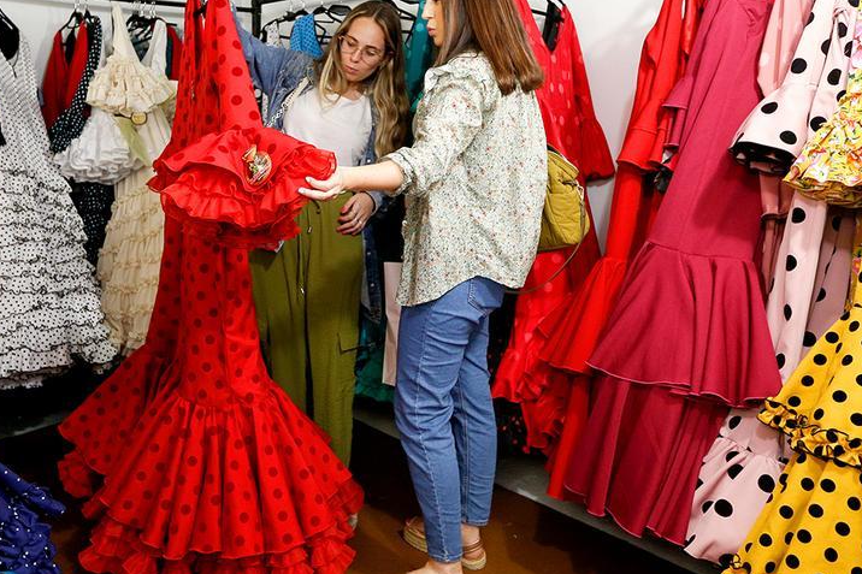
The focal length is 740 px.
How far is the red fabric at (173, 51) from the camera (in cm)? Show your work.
Edge pixels: (174, 25), (174, 80)
Actual size ≈ 22.6 cm
Size in pixels = 80 − 25 = 55 px
Depth = focal length × actual size / size in pixels = 740 × 22.6 / 55 = 304.1 cm
